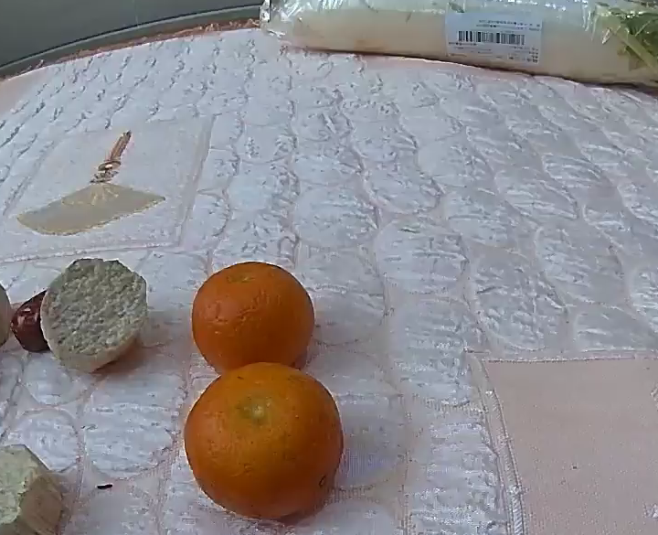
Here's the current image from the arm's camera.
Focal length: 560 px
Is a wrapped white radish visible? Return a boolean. true
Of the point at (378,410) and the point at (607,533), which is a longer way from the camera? point at (378,410)
